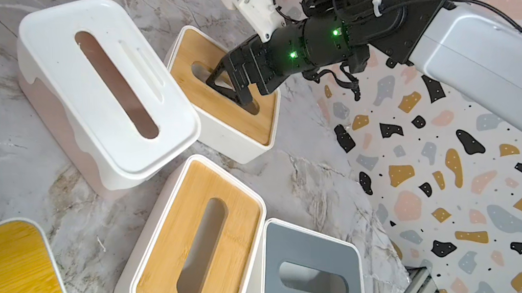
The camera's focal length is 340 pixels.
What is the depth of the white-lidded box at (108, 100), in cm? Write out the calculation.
True size ≈ 18.9 cm
Endpoints: (44, 9), (157, 169)
Size in pixels = √((157 − 44)² + (169 − 9)²) = 196 px
Distance from the camera = focal length × true size ÷ size in pixels = 340 × 18.9 ÷ 196 = 32.8 cm
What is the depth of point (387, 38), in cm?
32.4
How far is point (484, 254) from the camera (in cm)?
62.2
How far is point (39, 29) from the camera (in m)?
0.339
